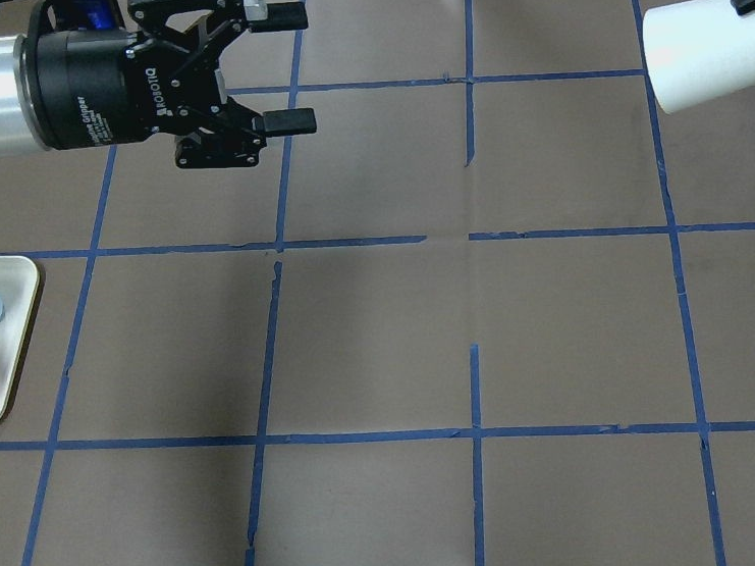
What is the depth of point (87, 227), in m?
0.917
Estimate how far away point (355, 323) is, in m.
0.844
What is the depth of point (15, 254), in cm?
90.5
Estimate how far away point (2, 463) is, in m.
0.800
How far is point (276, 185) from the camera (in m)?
0.934
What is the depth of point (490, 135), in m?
0.945
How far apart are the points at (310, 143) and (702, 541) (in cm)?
66.7
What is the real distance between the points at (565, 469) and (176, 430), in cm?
43.6
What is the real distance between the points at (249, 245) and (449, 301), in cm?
26.6
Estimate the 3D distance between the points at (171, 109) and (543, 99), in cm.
57.9
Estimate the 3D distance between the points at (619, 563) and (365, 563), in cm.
26.1
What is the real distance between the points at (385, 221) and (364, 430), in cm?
26.2
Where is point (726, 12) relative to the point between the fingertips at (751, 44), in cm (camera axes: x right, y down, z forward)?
-2.2, -1.6, -1.6
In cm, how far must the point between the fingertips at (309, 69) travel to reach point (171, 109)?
9.7
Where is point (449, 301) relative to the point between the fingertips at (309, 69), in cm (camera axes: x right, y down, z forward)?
9.6, 18.9, 35.1
